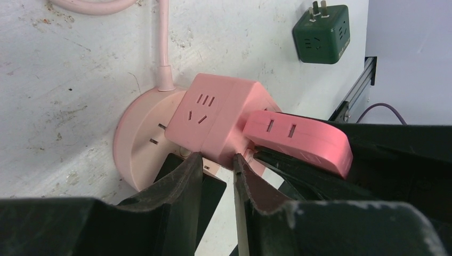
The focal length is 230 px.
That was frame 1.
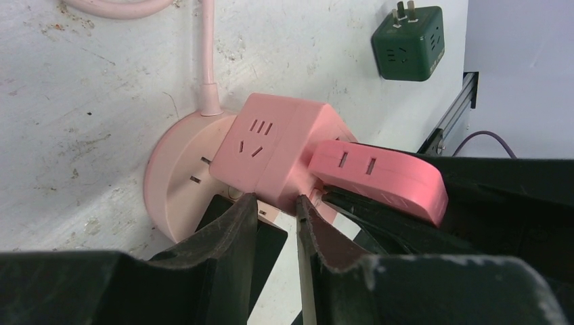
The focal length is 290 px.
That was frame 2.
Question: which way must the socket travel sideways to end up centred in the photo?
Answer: Left.

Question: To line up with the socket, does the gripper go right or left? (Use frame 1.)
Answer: Right.

